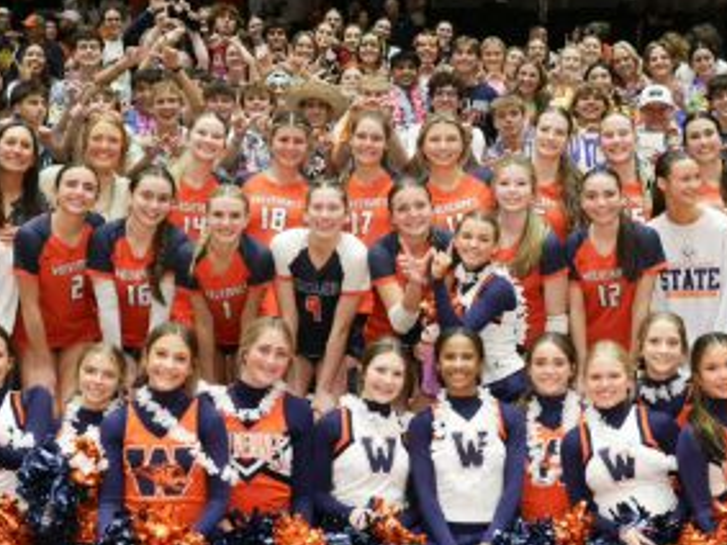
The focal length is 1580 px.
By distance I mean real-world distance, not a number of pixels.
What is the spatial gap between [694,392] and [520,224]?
1.09m

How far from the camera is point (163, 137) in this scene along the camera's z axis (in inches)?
311

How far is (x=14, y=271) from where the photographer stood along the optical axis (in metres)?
6.37

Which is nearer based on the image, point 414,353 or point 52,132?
point 414,353

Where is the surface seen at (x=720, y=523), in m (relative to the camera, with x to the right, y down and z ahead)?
(1.25, 0.88, 5.44)

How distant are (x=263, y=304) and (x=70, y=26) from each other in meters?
7.56

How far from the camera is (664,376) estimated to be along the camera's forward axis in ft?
19.2

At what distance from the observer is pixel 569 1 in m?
21.9

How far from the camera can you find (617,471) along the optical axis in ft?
18.6

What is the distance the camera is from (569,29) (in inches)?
781

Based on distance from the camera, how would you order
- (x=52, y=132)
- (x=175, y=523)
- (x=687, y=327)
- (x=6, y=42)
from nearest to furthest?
(x=175, y=523)
(x=687, y=327)
(x=52, y=132)
(x=6, y=42)

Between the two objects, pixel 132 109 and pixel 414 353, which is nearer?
pixel 414 353

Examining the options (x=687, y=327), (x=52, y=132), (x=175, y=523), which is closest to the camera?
(x=175, y=523)

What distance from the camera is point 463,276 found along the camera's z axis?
612 centimetres

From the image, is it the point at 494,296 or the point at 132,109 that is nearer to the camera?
the point at 494,296

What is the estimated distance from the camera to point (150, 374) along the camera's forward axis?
222 inches

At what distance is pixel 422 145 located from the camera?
22.5 feet

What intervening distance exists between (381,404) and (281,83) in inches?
146

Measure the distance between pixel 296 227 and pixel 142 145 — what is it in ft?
4.81

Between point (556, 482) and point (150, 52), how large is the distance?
3.70 metres

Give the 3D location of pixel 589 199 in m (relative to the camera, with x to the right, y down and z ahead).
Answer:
(0.89, -0.29, 6.20)

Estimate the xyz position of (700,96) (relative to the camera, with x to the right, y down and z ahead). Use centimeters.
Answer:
(201, -105, 933)

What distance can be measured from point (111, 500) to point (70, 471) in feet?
0.57
